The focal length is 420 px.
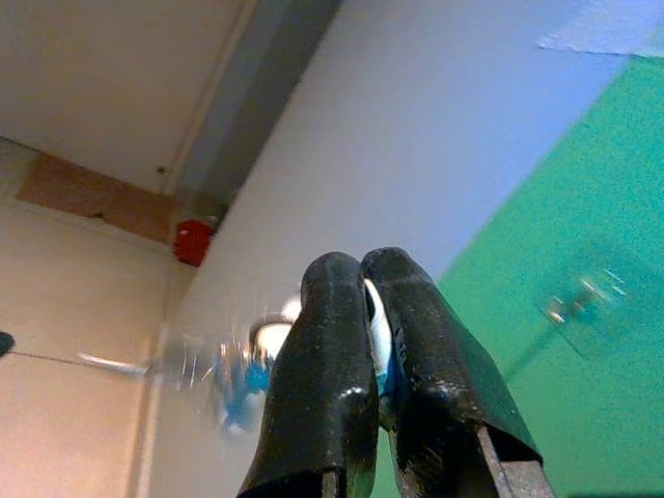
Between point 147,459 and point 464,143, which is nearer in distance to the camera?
point 464,143

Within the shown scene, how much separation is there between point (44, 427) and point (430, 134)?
0.957 meters

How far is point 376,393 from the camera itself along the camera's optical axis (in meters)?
0.060

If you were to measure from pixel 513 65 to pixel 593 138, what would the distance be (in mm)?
122

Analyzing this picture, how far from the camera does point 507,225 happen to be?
1.021ft

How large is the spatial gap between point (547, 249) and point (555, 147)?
7.5cm

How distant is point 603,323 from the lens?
0.758ft

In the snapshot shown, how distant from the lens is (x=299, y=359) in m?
0.062

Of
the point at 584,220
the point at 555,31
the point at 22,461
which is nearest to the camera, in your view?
the point at 584,220

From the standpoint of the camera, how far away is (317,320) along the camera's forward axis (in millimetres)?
67

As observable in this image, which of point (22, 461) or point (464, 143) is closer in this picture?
point (464, 143)

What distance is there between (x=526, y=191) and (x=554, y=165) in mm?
26

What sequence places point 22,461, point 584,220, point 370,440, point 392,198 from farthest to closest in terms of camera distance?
point 22,461 > point 392,198 > point 584,220 > point 370,440

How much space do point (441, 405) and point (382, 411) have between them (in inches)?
0.61

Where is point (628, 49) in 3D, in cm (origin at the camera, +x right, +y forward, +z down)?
(18.7, 26.4, -12.2)

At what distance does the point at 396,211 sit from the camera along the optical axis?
1.508 ft

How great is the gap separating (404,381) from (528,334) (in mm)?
235

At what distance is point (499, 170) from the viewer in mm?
338

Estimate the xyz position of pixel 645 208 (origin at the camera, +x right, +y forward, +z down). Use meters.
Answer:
(0.173, 0.230, -0.019)

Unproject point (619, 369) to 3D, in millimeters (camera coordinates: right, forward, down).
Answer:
(151, 220, 66)

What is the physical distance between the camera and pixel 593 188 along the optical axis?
0.849 ft

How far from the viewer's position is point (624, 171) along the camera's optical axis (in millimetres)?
246

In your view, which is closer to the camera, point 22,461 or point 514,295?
point 514,295
